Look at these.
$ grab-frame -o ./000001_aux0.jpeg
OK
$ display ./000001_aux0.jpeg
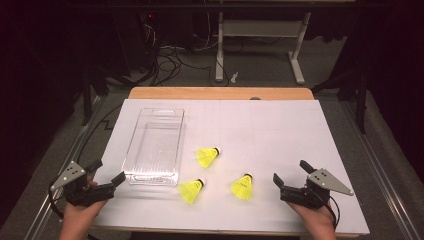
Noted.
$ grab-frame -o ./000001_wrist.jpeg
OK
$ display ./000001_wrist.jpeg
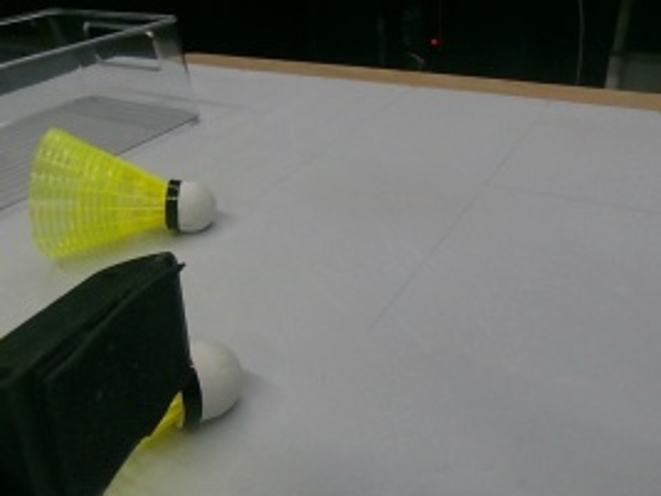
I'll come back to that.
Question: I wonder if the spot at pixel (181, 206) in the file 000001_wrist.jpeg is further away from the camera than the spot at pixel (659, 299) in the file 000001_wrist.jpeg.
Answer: Yes

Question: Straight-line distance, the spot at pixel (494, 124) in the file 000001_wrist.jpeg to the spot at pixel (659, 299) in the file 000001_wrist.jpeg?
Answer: 200 mm or so.

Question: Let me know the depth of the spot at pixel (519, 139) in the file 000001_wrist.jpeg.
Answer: I'd say 345 mm.

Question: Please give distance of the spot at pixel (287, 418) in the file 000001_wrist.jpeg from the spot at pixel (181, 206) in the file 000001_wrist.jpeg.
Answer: My estimate is 137 mm.

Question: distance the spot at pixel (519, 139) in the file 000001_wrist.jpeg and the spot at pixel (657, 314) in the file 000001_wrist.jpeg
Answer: Best guess: 179 mm.

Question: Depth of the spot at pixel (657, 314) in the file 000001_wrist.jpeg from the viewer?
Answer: I'd say 197 mm.

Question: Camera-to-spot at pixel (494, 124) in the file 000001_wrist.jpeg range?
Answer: Maybe 370 mm.

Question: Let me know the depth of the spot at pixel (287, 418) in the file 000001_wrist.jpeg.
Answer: 182 mm.

